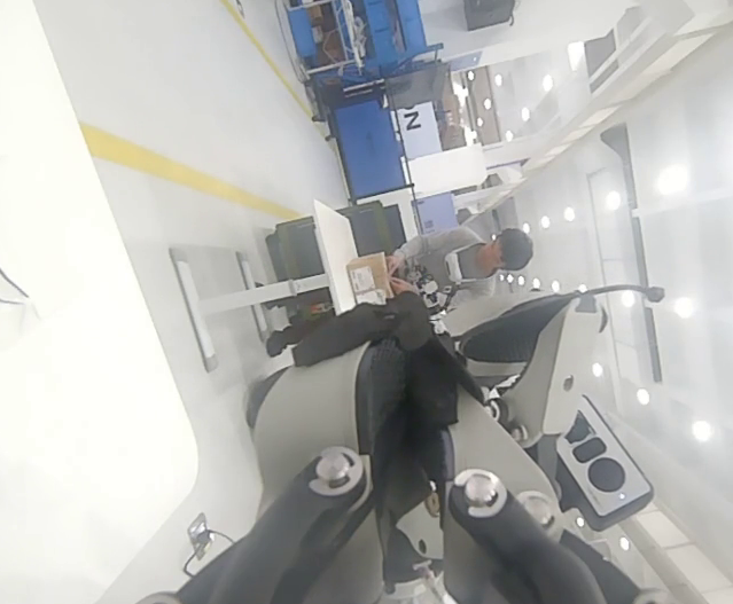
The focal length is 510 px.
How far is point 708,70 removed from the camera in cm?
526.1

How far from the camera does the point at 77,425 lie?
401 millimetres

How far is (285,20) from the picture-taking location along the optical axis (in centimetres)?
600.3

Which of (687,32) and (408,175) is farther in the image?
(408,175)

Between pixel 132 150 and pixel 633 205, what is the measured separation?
611.9 cm

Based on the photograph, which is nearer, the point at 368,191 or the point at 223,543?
the point at 223,543

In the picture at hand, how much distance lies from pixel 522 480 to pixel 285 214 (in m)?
3.984

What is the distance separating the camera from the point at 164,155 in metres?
2.335

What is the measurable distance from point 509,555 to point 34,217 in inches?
17.98

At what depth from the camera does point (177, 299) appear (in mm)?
2085

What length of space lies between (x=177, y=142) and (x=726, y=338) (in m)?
5.514

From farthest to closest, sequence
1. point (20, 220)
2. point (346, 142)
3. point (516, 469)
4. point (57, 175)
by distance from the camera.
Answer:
point (346, 142) → point (57, 175) → point (20, 220) → point (516, 469)

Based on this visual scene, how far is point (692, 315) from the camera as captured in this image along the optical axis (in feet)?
18.211

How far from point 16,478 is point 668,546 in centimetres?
730.4

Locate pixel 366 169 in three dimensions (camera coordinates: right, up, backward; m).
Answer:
(0.059, 1.618, -6.774)

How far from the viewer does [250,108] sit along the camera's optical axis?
381.9 cm

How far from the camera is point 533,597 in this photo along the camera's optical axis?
70 millimetres

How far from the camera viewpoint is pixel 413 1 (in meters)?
5.945

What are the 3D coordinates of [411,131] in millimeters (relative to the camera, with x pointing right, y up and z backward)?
(641, 2146, -6925)

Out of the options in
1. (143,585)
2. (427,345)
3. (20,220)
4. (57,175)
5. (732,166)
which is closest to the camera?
(427,345)

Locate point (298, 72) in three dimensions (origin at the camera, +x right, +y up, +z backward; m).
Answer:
(-0.688, 2.473, -6.155)

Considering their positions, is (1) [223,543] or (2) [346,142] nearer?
(1) [223,543]

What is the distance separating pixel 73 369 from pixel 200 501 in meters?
1.581
